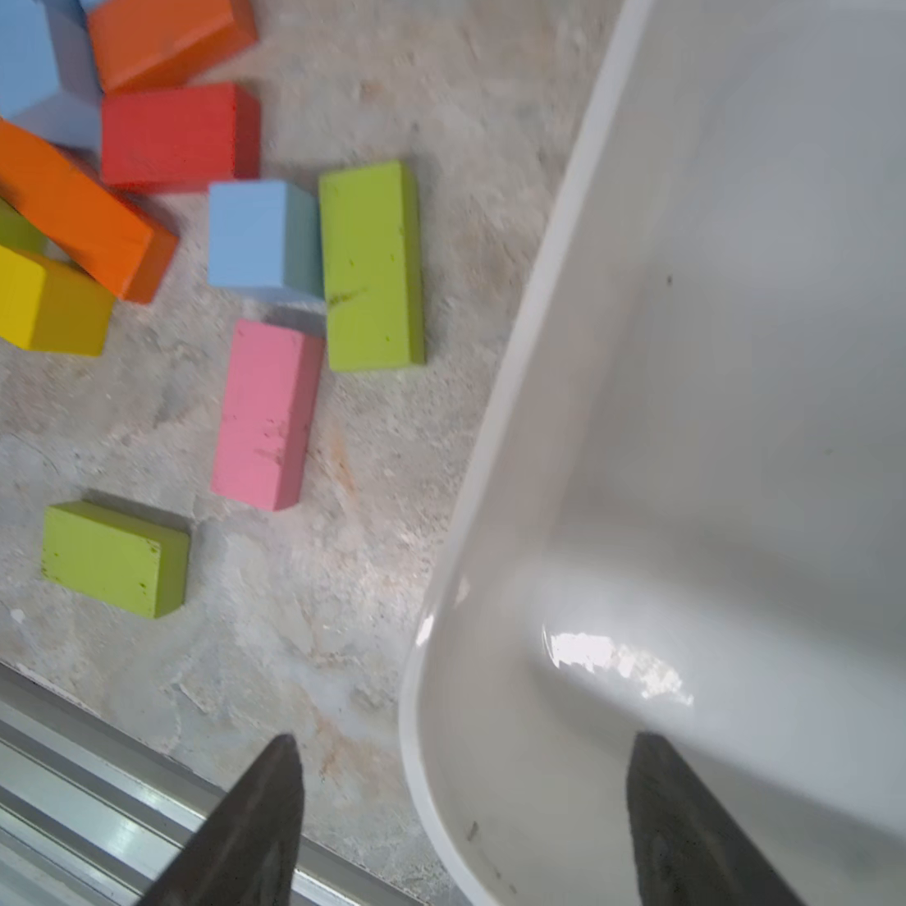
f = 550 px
Checking: how far is the green brick seen at x=371, y=196 from my camera right now? The green brick seen at x=371, y=196 is at a depth of 7.2 in.
How far from the camera would you say the pink brick seen at x=278, y=357 is? Relative to the camera, the pink brick seen at x=278, y=357 sits at a depth of 7.7 in.
Before I pick it up, is the green brick seen at x=371, y=196 wider than 2.2 in? no
the pink brick seen at x=278, y=357 how wide A gripper closing on the pink brick seen at x=278, y=357 needs an opening of about 1.3 in.
